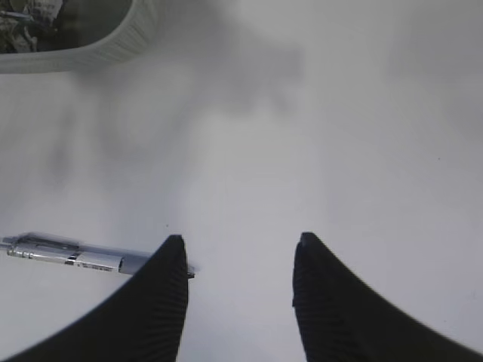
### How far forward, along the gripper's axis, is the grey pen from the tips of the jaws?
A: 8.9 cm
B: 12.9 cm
B

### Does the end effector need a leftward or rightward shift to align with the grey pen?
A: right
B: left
B

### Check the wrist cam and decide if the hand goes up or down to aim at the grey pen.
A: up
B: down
B

